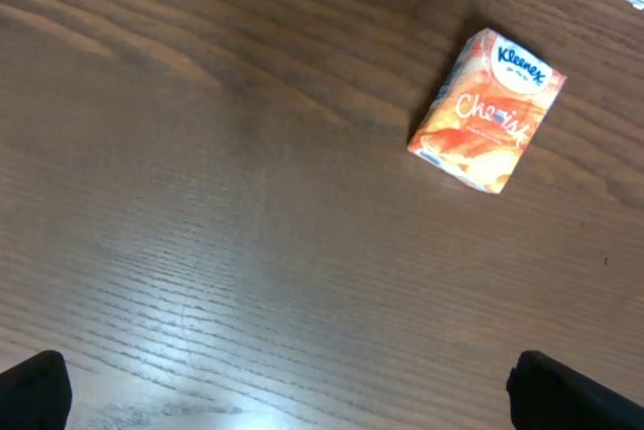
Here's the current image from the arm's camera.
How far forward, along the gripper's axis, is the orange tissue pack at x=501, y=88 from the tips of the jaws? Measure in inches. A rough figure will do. Around 7 inches forward.
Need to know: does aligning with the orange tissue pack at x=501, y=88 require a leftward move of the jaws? No
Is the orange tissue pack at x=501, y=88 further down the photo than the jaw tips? No.
